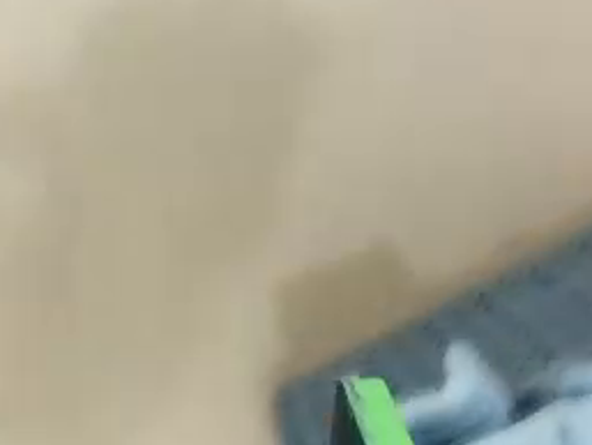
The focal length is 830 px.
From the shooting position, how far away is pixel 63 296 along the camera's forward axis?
43.0 cm

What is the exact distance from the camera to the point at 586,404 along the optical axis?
1.167ft

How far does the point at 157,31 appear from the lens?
0.406 meters

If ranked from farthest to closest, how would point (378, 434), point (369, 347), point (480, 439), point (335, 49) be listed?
point (369, 347) > point (335, 49) > point (480, 439) > point (378, 434)

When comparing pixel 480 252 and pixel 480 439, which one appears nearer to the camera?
pixel 480 439

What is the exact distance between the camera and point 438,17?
0.429 meters

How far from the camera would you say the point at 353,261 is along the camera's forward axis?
0.453m

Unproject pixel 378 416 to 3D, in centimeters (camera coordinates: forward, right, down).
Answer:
(12.6, 1.3, 3.0)

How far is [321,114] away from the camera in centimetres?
43.1

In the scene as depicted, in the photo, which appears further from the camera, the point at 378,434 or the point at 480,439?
the point at 480,439

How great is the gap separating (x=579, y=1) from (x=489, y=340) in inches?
7.69

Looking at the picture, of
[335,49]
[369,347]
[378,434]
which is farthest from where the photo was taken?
[369,347]

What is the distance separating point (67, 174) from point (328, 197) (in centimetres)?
13.6

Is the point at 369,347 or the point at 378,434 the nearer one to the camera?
the point at 378,434

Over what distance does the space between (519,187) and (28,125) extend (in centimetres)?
26.7

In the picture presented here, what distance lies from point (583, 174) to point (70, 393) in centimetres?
31.5

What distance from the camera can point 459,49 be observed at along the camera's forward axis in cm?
43.5

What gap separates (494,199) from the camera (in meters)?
0.459

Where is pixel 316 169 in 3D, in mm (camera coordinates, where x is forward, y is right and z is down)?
(438, 11, -28)

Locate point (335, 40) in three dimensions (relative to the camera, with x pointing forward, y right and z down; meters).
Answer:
(0.423, 0.020, -0.093)

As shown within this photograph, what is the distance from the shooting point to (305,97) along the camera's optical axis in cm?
42.8

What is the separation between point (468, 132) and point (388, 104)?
0.048 meters

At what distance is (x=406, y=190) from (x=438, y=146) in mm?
29
